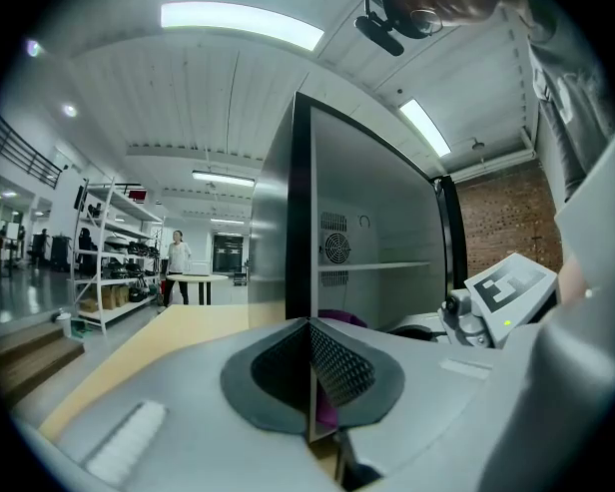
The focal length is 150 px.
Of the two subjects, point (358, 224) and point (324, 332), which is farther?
point (358, 224)

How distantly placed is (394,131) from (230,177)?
9.066 ft

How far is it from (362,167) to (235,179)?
2818 mm

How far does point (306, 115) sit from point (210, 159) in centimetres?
284.4

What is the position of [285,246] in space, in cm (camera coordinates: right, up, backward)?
(-1.8, 0.0, -12.1)

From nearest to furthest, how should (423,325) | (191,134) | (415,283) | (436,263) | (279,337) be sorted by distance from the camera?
(279,337) → (423,325) → (436,263) → (415,283) → (191,134)

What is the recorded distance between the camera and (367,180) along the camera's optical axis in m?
0.308

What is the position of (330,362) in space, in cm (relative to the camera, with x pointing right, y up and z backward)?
(1.4, -7.2, -7.8)

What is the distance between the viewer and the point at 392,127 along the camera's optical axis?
159.7 centimetres

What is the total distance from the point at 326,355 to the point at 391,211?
1.514ft

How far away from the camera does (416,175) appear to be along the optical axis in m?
0.272

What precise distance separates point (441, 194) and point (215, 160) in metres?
2.942

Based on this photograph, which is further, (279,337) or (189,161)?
(189,161)

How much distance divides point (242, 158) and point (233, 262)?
114.58 inches

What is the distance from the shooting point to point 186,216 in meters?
3.832

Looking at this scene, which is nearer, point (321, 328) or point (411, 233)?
point (321, 328)

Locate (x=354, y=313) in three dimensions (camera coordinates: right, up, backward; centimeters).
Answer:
(13.7, -19.7, -40.5)

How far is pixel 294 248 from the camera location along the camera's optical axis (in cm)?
12.0

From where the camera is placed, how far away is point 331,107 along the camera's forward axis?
0.165 metres

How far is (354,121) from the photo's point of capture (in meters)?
0.183

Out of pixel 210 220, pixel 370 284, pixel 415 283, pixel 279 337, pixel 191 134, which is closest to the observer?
pixel 279 337

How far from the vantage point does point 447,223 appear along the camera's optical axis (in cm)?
29.0

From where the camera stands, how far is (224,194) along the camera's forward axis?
11.646 ft
